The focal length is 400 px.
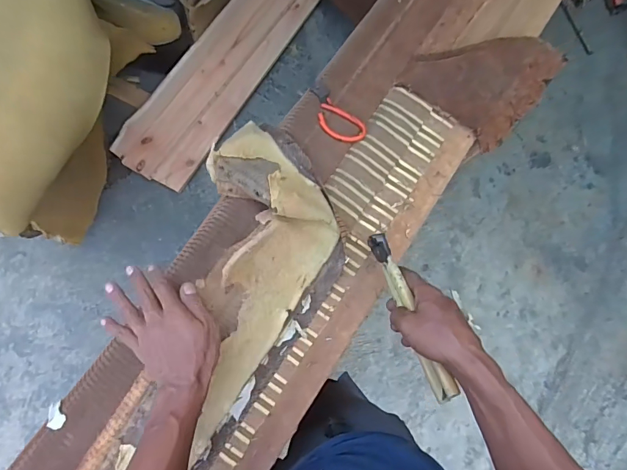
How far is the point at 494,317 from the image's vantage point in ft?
4.564

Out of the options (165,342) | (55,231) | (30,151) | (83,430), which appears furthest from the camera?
(55,231)

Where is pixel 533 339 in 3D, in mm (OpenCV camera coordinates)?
(753, 359, 1398)

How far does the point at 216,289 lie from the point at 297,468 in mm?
253

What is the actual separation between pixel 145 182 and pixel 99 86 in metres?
0.554

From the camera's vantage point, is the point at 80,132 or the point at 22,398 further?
the point at 22,398

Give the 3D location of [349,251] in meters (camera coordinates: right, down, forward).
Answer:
(0.052, 0.024, 0.589)

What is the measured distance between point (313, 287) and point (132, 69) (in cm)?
121.6

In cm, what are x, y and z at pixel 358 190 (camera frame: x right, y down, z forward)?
(6.6, -6.7, 60.3)

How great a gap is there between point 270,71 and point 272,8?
206mm

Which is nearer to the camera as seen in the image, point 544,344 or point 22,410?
point 22,410

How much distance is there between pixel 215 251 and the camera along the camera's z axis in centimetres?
56.2

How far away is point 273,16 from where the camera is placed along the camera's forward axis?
56.15 inches

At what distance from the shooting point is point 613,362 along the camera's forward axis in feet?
4.544

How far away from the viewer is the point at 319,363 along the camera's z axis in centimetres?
55.4

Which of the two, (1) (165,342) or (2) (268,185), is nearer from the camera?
(1) (165,342)

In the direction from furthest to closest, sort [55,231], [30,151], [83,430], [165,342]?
1. [55,231]
2. [30,151]
3. [83,430]
4. [165,342]

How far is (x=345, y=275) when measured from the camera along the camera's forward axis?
22.78 inches

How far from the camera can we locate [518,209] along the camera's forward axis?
1453 mm

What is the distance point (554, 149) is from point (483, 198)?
0.329 meters

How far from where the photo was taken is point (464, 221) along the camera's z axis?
56.54 inches

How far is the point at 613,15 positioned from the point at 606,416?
146.3 centimetres

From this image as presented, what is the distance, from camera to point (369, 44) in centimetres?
65.7
